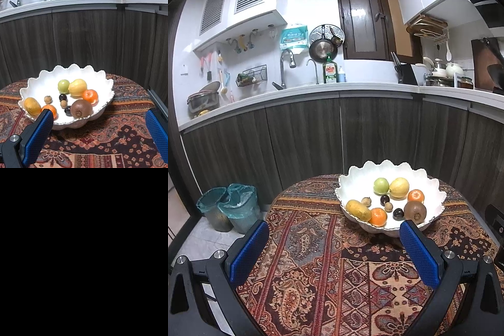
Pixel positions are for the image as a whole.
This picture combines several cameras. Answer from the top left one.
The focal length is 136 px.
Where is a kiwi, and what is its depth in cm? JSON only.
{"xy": [81, 108], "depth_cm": 32.4}
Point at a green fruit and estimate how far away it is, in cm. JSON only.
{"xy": [64, 86], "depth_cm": 43.5}
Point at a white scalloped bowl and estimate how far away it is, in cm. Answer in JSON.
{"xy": [44, 77], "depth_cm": 46.6}
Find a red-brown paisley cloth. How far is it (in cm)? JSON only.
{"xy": [97, 163], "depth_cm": 24.0}
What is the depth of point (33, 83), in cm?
42.4
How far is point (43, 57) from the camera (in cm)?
85.4
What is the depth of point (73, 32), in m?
0.809
